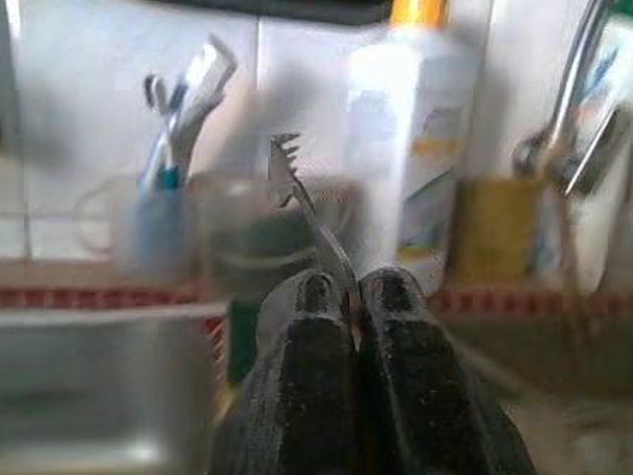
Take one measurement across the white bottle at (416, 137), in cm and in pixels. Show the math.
Actual size: about 8.5 cm
Opposite edges: (348, 126), (463, 145)
Size in pixels = sqrt((463 - 348)^2 + (145 - 126)^2) = 117 px
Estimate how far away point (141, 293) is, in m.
0.43
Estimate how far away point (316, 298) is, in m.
0.09
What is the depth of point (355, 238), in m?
0.42
